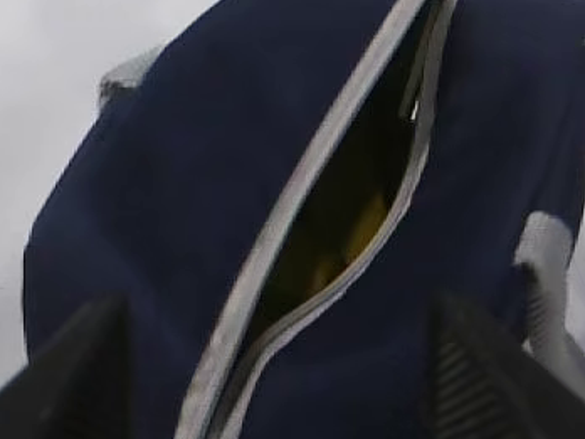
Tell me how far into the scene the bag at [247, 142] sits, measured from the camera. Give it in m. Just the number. 0.221
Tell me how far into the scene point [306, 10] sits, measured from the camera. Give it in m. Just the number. 0.248
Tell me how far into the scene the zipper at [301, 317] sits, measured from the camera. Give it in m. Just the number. 0.209
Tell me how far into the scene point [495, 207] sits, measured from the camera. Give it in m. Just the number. 0.230
